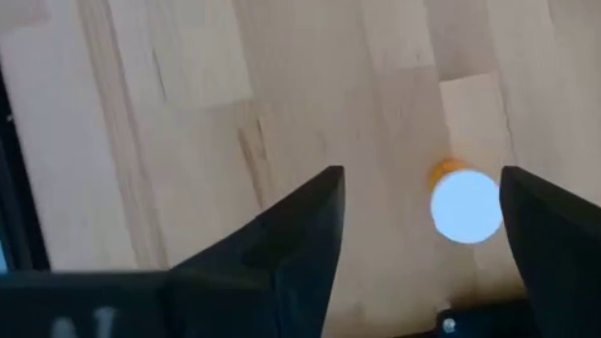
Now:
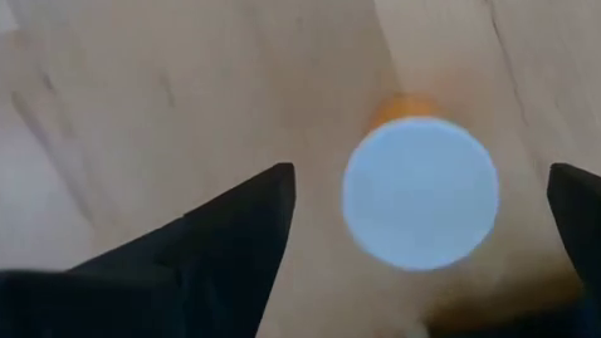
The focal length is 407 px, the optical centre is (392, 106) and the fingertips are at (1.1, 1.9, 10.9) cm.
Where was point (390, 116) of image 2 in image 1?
[449, 169]
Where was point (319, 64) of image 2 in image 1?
[408, 137]
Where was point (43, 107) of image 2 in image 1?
[253, 139]
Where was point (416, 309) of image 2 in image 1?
[446, 291]
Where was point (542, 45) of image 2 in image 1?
[533, 140]
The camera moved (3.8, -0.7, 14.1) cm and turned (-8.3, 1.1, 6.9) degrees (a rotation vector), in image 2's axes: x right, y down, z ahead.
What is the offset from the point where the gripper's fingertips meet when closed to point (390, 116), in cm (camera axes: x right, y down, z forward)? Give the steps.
Match in image 1: (449, 169)
Lens distortion: small
Corrected for the turn = (449, 169) rotated by (8.3, -1.1, -6.9) degrees = (444, 103)
Disparity in x = 444 − 390 = 54 px
Pixels from centre = 444 − 392 = 52 px
Depth = (focal length × move right − pixels from centre × move ahead) / disparity = (407 × 3.8 − 52 × 14.1) / 54 = (1546.6 − 733.2) / 54 = 813.4 / 54 = 15.1 cm
Right of the camera = (x − centre x) × depth / focal length = (390 − 392) × 15.1 / 407 = -0.1 cm
Down from the camera = (y − centre y) × depth / focal length = (116 − 106) × 15.1 / 407 = 0.4 cm
Offset = (right, down, depth) − fingertips = (-0.1, 0.4, 15.1) − (1.1, 1.9, 10.9) = (-1.2, -1.5, 4.2) cm
Between the fingers? no
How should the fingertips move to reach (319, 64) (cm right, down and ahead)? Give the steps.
Match in image 1: (408, 137)
Lens distortion: small
Corrected for the turn = (408, 137) rotated by (8.3, -1.1, -6.9) degrees = (400, 76)
Disparity in x = 400 − 319 = 81 px
Pixels from centre = 400 − 392 = 8 px
Depth = (focal length × move right − pixels from centre × move ahead) / disparity = (407 × 3.8 − 8 × 14.1) / 81 = (1546.6 − 112.8) / 81 = 1433.8 / 81 = 17.7 cm
Right of the camera = (x − centre x) × depth / focal length = (319 − 392) × 17.7 / 407 = -3.2 cm
Down from the camera = (y − centre y) × depth / focal length = (64 − 106) × 17.7 / 407 = -1.8 cm
Offset = (right, down, depth) − fingertips = (-3.2, -1.8, 17.7) − (1.1, 1.9, 10.9) = (-4.3, -3.7, 6.8) cm
Between the fingers? no
